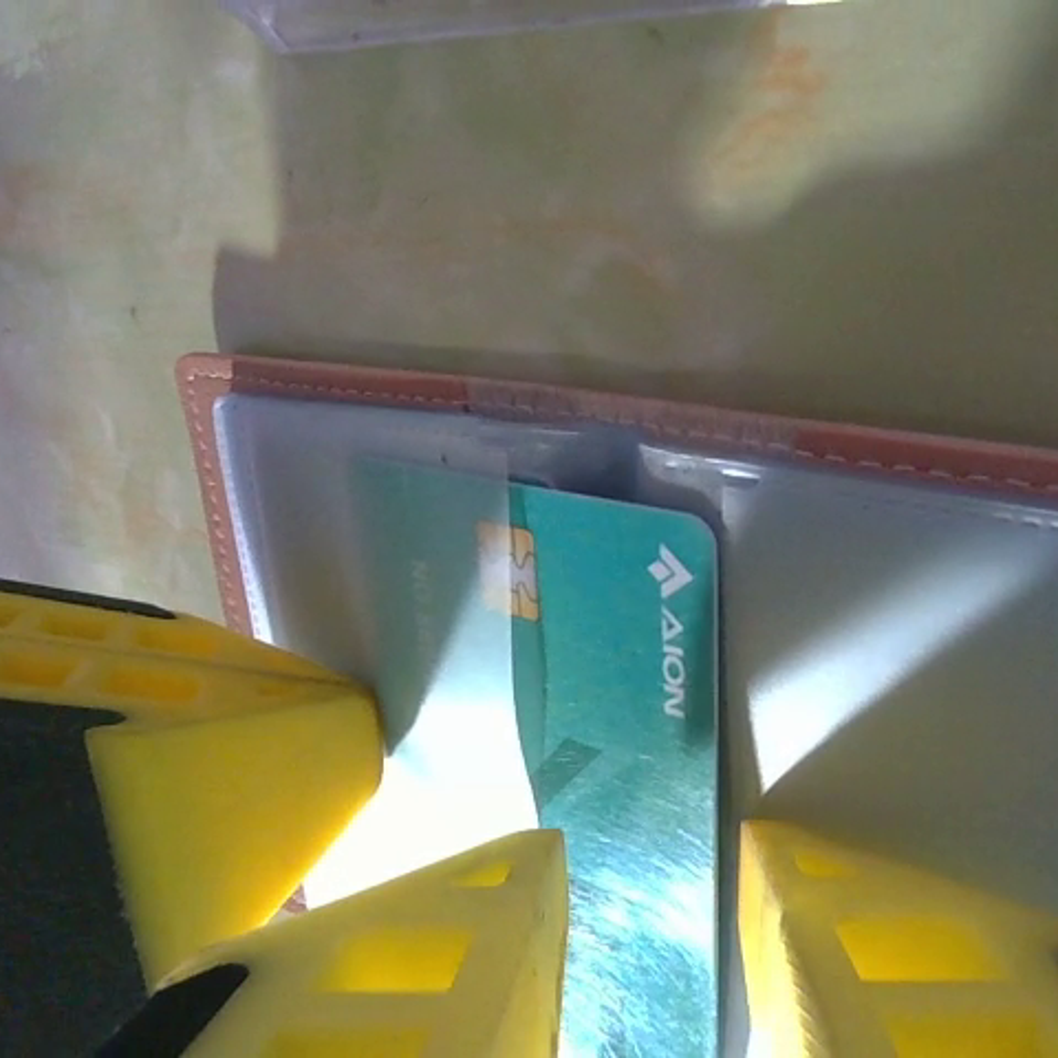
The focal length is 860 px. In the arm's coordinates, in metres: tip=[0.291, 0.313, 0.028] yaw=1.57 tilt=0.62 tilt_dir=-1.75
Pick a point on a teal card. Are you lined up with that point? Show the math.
Teal card: pixel (620, 662)
Going straight down, the gripper lands at: (688, 829)
Offset right in the image ≈ -0.009 m
Offset up in the image ≈ 0.019 m
Image right, in the arm's axes = (cos(yaw), sin(yaw)) = (cos(1.57), sin(1.57)) = (0.001, 1.000)
Image up, in the arm's axes = (-sin(yaw), cos(yaw)) = (-1.000, 0.001)
Move = offset right × image right + offset up × image up = -0.009 × (0.001, 1.000) + 0.019 × (-1.000, 0.001) = (-0.019, -0.009) m
Target = tip + move = (0.291, 0.313) + (-0.019, -0.009) = (0.272, 0.304) m
Distance to move = √((-0.019)² + (-0.009)²) = 0.021 m
Lined up (within 0.02 m)? 0.021 ≥ 0.02, so no
